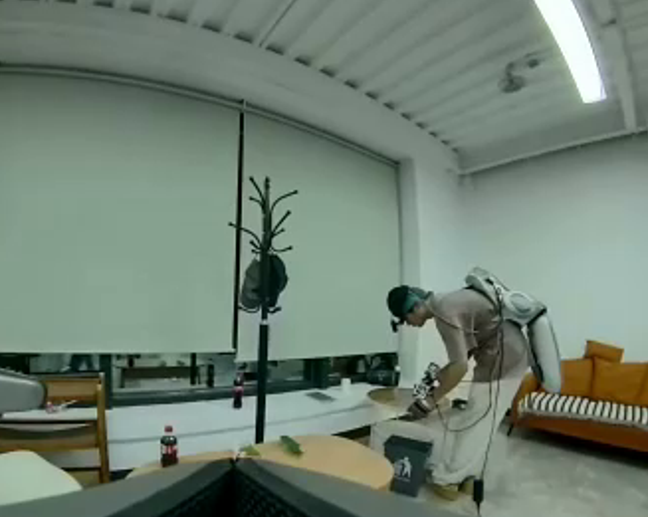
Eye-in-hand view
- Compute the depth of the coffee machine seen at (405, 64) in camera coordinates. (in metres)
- I can't spot any coffee machine.
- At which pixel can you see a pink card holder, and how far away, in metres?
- I can't find the pink card holder in this picture.
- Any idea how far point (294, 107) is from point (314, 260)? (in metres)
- Point (294, 107) and point (314, 260) are 1.22 m apart.
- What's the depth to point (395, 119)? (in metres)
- From the lens, point (395, 119) is about 2.96 m away.
